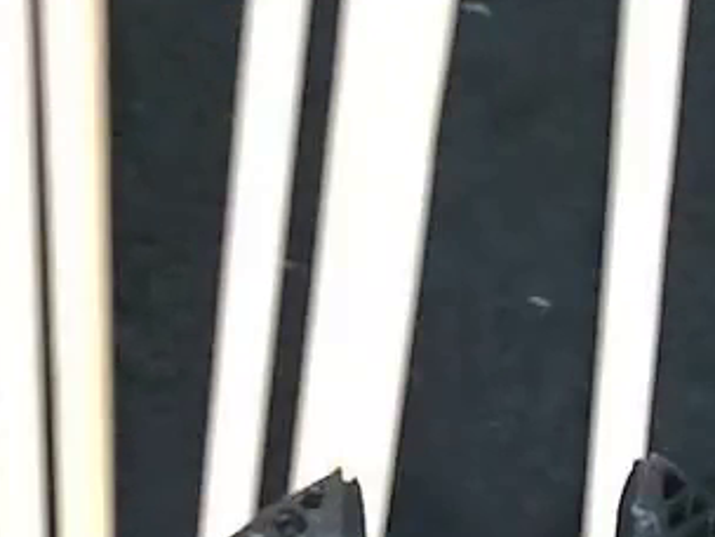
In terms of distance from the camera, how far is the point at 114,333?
0.443 ft

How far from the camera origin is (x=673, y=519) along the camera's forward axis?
11.0 centimetres

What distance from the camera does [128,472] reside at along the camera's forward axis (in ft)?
0.449

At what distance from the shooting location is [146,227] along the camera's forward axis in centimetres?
13.4

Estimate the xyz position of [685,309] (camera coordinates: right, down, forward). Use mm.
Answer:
(42, 5, 135)

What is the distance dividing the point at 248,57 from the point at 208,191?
1.7 cm

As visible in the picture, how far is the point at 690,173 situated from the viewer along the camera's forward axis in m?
0.133

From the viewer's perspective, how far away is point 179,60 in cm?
13.2

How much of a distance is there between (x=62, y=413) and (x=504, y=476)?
0.057 metres

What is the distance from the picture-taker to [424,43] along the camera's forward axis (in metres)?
0.131

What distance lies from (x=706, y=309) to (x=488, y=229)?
0.030 m

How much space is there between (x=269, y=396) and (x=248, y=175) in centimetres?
2.8

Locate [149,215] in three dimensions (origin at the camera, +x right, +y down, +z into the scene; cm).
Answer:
(-2.5, -0.6, 13.4)

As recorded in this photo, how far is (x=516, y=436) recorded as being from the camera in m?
0.137

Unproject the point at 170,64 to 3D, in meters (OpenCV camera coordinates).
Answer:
(-0.022, -0.024, 0.132)

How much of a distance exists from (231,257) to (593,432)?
5.1 cm

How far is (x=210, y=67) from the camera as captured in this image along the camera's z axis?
0.433 ft

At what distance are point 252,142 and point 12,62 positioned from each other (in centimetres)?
2.9
